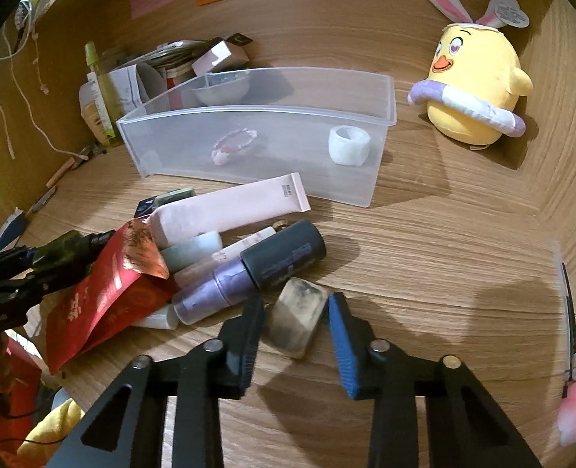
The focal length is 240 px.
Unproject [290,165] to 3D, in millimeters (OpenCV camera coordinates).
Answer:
(1, -51, 174)

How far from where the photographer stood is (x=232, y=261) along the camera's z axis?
5.03 inches

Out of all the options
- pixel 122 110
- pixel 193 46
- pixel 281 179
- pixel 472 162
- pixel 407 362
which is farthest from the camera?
pixel 122 110

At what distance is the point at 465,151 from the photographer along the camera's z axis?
0.237m

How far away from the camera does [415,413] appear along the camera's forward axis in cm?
4.3

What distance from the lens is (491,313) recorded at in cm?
10.8

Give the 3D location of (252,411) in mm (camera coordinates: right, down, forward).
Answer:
(-18, 85, 93)

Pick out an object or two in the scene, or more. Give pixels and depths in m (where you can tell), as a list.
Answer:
- pale pink tube (228, 215): 0.163 m
- yellow chick plush (480, 94)
- wood-grain counter (436, 255): 0.144 m
- frosted clear bin (259, 152)
- dark cap (255, 276): 0.122 m
- smudged grey-beige block (296, 321): 0.112 m

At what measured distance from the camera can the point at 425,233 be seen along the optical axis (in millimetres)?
157

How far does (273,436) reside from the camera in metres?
0.083

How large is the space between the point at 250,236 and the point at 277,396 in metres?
0.095

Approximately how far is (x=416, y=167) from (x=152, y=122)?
257 mm

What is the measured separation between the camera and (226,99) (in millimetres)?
306

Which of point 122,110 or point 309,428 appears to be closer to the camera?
point 309,428

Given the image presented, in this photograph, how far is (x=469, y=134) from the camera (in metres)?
0.209

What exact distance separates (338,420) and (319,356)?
0.116ft

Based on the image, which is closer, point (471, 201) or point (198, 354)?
point (198, 354)

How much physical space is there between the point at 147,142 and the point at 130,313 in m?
0.176
